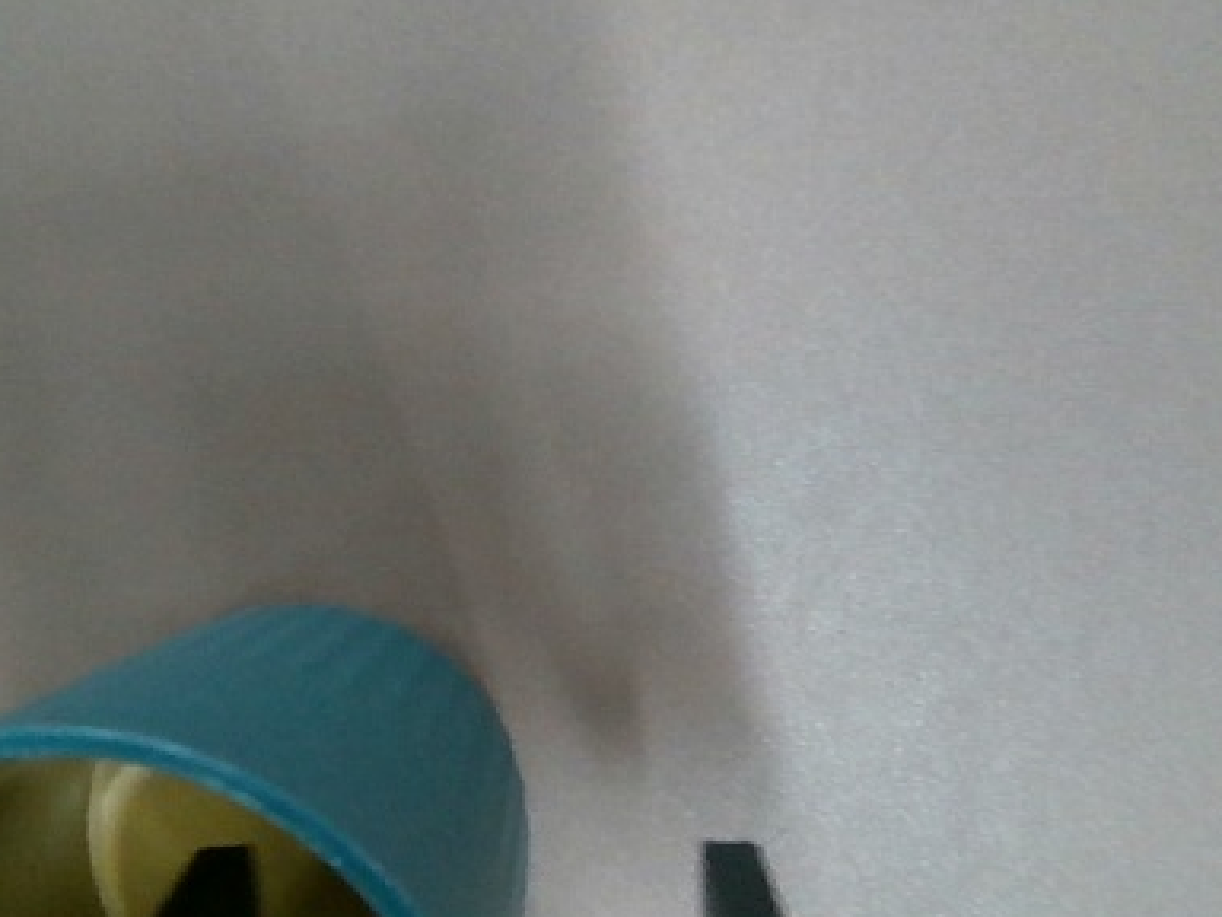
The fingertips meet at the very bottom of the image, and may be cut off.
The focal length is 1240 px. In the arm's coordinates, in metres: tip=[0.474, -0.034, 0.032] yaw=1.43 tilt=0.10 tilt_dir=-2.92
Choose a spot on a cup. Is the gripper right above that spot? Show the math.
Cup: at (370, 733)
Spot straight below the gripper: (477, 905)
Gap right in the picture ≈ -0.012 m
Gap up in the picture ≈ 0.027 m
Picture right, in the arm's axes = (cos(yaw), sin(yaw)) = (cos(1.43), sin(1.43)) = (0.140, 0.990)
Picture up, in the arm's axes = (-sin(yaw), cos(yaw)) = (-0.990, 0.140)
Move = gap right × picture right + gap up × picture up = -0.012 × (0.140, 0.990) + 0.027 × (-0.990, 0.140) = (-0.028, -0.008) m
Target = tip + move = (0.474, -0.034) + (-0.028, -0.008) = (0.446, -0.042) m
Length of the move = √((-0.028)² + (-0.008)²) = 0.029 m
Lined up (within 0.02 m)? 0.029 ≥ 0.02, so no
